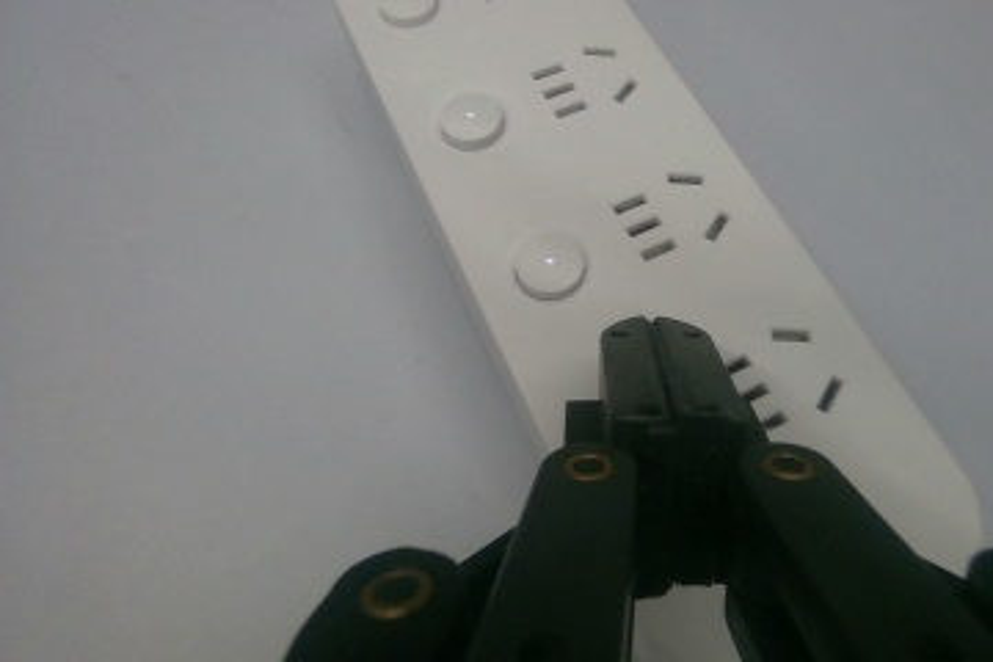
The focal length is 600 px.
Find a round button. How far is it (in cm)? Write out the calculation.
Position in the image: (550, 257)
Edges: (514, 267), (586, 267)
Size in pixels = 586 − 514 = 72 px
True size ≈ 1.5 cm
Depth = focal length × true size ÷ size in pixels = 600 × 1.5 ÷ 72 = 12.5 cm
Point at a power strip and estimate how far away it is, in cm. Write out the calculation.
Position in the image: (608, 219)
Edges: (511, 385), (767, 202)
Size in pixels = √((767 − 511)² + (385 − 202)²) = 315 px
True size ≈ 7.0 cm
Depth = focal length × true size ÷ size in pixels = 600 × 7.0 ÷ 315 = 13.3 cm
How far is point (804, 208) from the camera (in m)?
0.17
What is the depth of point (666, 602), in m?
0.08
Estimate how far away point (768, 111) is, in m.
0.18
